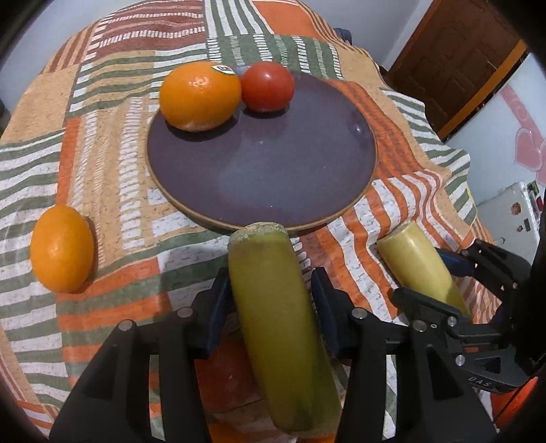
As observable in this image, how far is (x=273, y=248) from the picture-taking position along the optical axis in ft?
0.33

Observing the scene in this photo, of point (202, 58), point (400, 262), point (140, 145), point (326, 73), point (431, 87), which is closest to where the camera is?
point (400, 262)

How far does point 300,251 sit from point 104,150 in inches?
7.74

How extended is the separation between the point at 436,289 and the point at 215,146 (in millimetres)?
198

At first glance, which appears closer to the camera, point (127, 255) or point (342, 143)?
point (127, 255)

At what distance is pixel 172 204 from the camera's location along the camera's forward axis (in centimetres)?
13.1

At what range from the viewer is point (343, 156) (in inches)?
6.40

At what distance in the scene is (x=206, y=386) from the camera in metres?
0.09

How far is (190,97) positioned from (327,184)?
0.12 m

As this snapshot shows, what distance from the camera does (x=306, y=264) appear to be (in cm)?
13.4

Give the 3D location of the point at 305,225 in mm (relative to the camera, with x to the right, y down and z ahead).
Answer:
(19, 3, 126)

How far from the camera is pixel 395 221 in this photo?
0.481 feet

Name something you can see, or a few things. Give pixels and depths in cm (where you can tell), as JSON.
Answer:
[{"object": "loose orange", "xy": [61, 249]}, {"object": "patchwork tablecloth", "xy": [102, 164], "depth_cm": 13.6}, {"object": "green-yellow corn cob", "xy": [273, 307], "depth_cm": 8.6}, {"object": "purple plate", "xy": [262, 191], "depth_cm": 14.3}, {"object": "tomato", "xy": [267, 87], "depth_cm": 14.7}]

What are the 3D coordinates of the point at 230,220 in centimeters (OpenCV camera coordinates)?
(-2.6, 0.1, 12.3)

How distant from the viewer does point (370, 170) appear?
0.491 feet

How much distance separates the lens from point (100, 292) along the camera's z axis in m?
0.10

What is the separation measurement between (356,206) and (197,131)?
142mm

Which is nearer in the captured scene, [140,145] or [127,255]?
[127,255]
